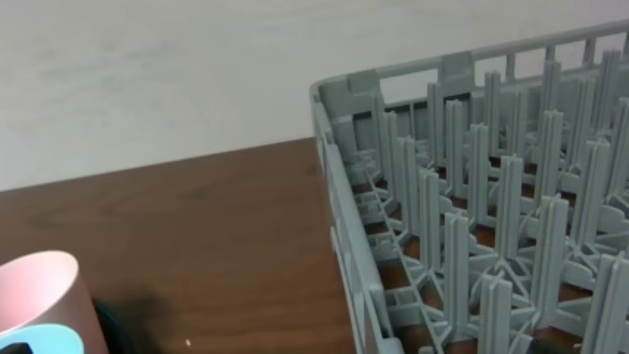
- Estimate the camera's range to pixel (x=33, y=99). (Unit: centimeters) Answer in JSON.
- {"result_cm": 58.0}
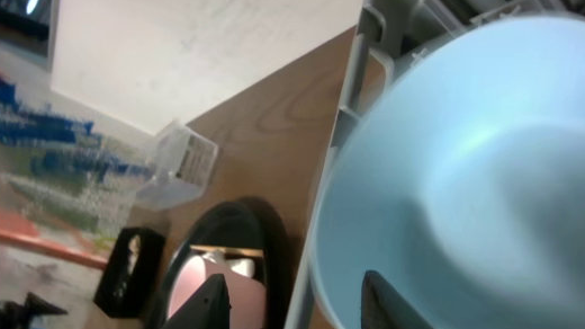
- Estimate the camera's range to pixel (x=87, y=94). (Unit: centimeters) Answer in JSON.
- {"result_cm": 101.6}
